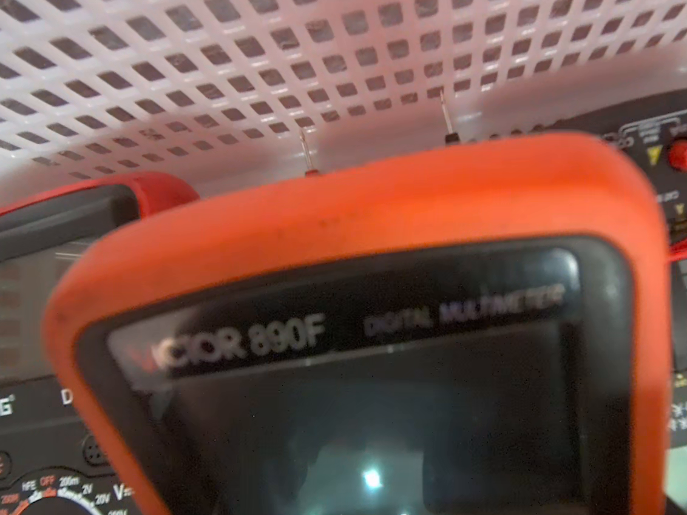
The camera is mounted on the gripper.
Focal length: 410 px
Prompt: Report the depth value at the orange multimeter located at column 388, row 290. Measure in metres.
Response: Its depth is about 0.049 m.

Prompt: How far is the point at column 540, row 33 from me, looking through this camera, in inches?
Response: 5.0 in or so.

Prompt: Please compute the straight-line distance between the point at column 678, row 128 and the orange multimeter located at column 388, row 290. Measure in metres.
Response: Roughly 0.129 m.

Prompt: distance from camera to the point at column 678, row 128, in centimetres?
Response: That's 11.5 cm.

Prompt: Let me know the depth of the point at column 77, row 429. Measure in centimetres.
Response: 13.2 cm, roughly.

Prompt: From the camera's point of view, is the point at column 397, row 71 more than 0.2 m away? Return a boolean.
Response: false

